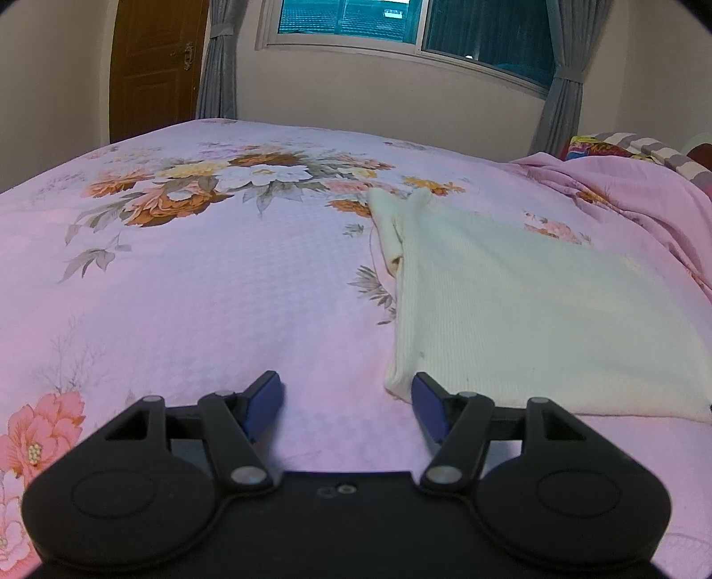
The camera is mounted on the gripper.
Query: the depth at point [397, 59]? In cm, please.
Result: ~135 centimeters
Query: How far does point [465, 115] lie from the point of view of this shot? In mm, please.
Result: ~1439 millimeters
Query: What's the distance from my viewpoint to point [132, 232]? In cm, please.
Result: ~25 centimeters
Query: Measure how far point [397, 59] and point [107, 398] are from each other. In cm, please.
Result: ~181 centimeters
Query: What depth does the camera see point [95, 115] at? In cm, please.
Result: ~156 centimeters
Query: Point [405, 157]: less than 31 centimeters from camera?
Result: no
